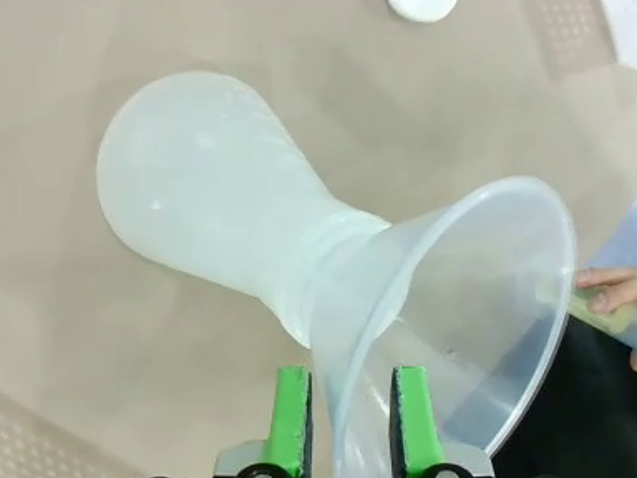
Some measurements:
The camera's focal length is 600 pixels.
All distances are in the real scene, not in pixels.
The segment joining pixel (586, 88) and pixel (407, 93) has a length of 19.6 centimetres.
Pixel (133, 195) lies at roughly 30.3 centimetres from the camera.
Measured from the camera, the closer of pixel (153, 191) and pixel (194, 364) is pixel (153, 191).
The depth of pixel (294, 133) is 34.9 centimetres.
